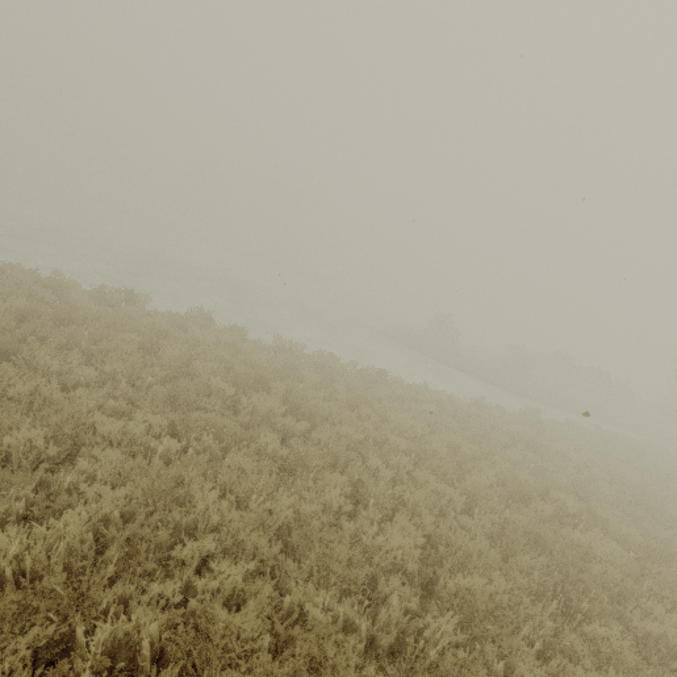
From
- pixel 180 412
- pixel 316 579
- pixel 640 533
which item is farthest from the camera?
pixel 640 533

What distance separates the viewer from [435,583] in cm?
551

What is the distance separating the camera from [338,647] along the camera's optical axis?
4134 mm

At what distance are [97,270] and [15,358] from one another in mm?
13133

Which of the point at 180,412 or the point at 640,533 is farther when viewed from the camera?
the point at 640,533

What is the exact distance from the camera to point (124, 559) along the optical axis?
4533 millimetres

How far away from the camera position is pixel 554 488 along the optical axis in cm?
917

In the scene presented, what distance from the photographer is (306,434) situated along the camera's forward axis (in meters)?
8.29

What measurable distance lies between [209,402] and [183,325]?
5566 millimetres

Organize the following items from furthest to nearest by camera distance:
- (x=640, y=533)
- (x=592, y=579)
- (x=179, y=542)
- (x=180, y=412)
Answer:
(x=640, y=533), (x=180, y=412), (x=592, y=579), (x=179, y=542)

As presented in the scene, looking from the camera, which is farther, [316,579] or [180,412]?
[180,412]

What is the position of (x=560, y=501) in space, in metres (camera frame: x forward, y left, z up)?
(8.52, -4.69, -3.43)

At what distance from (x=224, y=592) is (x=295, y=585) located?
2.57 ft

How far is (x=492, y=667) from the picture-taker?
4219mm

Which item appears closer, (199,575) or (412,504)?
(199,575)

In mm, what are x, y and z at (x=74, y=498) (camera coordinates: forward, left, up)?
(4646, 2734, -1676)

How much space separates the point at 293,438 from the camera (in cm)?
806

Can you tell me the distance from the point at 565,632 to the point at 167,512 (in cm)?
486

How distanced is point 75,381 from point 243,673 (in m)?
5.78

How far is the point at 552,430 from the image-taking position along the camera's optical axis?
48.2 ft
